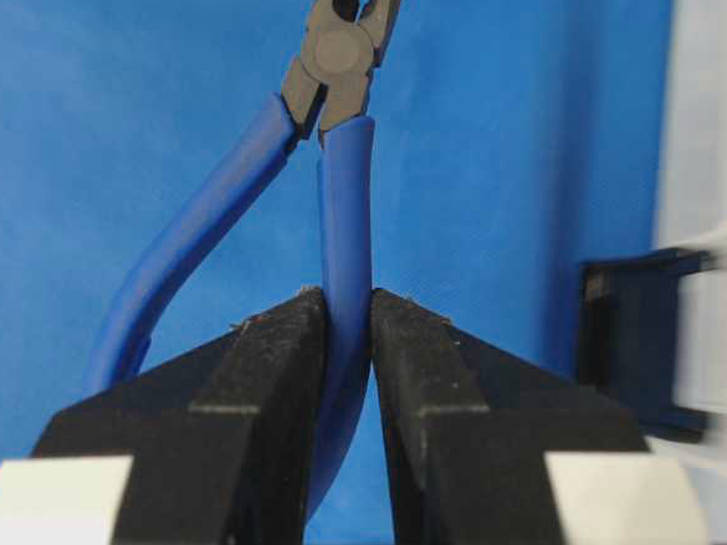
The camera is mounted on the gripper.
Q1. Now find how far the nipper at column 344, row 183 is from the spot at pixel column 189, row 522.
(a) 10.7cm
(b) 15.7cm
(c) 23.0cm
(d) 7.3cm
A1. d

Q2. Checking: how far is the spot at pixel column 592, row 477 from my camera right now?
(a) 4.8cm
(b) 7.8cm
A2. b

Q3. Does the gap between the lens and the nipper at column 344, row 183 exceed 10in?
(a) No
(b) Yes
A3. a

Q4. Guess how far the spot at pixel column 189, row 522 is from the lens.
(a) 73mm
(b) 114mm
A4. a

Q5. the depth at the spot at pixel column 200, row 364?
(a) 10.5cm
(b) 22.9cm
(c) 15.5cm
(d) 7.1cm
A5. a

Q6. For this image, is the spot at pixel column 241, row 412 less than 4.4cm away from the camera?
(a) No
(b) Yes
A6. a

